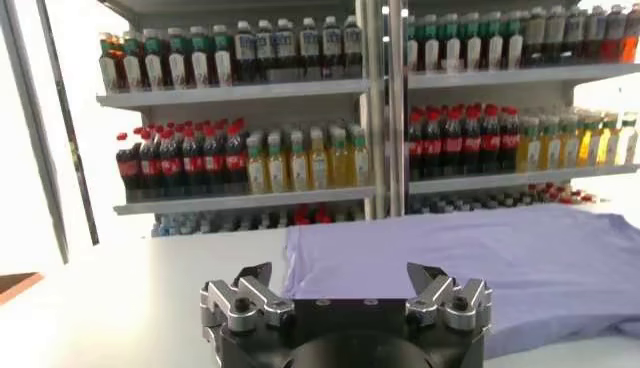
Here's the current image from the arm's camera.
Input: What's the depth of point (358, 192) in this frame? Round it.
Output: 45 inches
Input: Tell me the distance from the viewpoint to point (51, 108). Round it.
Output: 66 inches
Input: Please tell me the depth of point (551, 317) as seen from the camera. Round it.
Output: 12 inches
